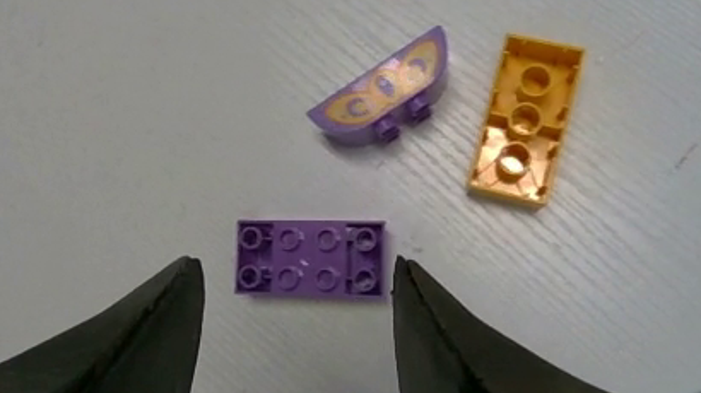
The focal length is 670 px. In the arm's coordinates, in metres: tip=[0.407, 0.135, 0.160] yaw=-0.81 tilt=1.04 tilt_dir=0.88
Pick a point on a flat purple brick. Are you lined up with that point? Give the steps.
Flat purple brick: pixel (310, 257)
Where the gripper would land if it went straight down: (369, 285)
Offset right in the picture ≈ -0.025 m
Offset up in the picture ≈ 0.011 m
Picture right, in the arm's axes = (cos(yaw), sin(yaw)) = (cos(-0.81), sin(-0.81)) = (0.689, -0.724)
Picture up, in the arm's axes = (-sin(yaw), cos(yaw)) = (0.724, 0.689)
Move = offset right × picture right + offset up × picture up = -0.025 × (0.689, -0.724) + 0.011 × (0.724, 0.689) = (-0.009, 0.026) m
New position = tip + move = (0.407, 0.135) + (-0.009, 0.026) = (0.398, 0.161) m
Distance to move = √((-0.009)² + 0.026²) = 0.028 m
Lined up (within 0.02 m)? 0.028 ≥ 0.02, so no
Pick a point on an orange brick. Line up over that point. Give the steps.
Orange brick: pixel (525, 120)
Where the gripper would land if it went straight down: (369, 285)
Offset right in the picture ≈ 0.063 m
Offset up in the picture ≈ 0.067 m
Picture right, in the arm's axes = (cos(yaw), sin(yaw)) = (cos(-0.81), sin(-0.81)) = (0.689, -0.724)
Picture up, in the arm's axes = (-sin(yaw), cos(yaw)) = (0.724, 0.689)
Move = offset right × picture right + offset up × picture up = 0.063 × (0.689, -0.724) + 0.067 × (0.724, 0.689) = (0.092, 0.001) m
New position = tip + move = (0.407, 0.135) + (0.092, 0.001) = (0.499, 0.136) m
Distance to move = √(0.092² + 0.001²) = 0.092 m
Already lined up (within 0.02 m)? 0.092 ≥ 0.02, so no
